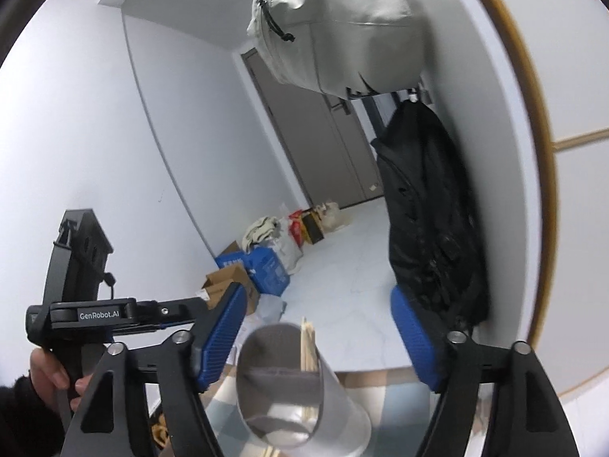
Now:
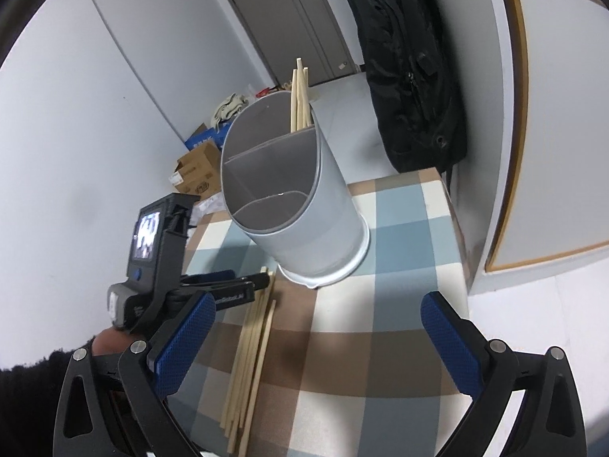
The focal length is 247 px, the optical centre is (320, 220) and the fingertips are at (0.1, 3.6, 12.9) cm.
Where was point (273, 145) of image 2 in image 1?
[283, 377]
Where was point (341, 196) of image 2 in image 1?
[344, 420]
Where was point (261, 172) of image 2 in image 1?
[273, 387]
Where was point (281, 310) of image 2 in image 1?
out of view
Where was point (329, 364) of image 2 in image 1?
out of view
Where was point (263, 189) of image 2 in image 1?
[275, 397]
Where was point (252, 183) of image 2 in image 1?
[265, 392]
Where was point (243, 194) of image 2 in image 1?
[256, 398]
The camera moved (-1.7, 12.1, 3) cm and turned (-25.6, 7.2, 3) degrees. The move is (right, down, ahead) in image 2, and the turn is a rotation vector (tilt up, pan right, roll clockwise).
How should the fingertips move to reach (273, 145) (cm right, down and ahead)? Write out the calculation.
Same point in image 1: (283, 377)
Lens distortion: too large to triangulate
Depth ≈ 21.4 cm
Right of the camera ≈ -4.3 cm
Down from the camera ≈ -6.8 cm
From the fingertips = (right, down, depth) - fingertips = (-4.3, -6.8, 21.4) - (0.1, 3.6, 12.9) = (-4.4, -10.4, 8.5) cm
Between the fingers? no
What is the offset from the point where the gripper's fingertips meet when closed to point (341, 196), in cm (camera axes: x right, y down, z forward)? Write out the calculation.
Same point in image 1: (344, 420)
Lens distortion: too large to triangulate
Depth ≈ 21.9 cm
Right of the camera = (x - centre x) * depth / focal length = (341 - 320) * 21.9 / 247 = 1.9 cm
Down from the camera = (y - centre y) * depth / focal length = (196 - 220) * 21.9 / 247 = -2.1 cm
From the fingertips = (right, down, depth) - fingertips = (1.9, -2.1, 21.9) - (0.1, 3.6, 12.9) = (1.8, -5.7, 9.0) cm
Between the fingers? no
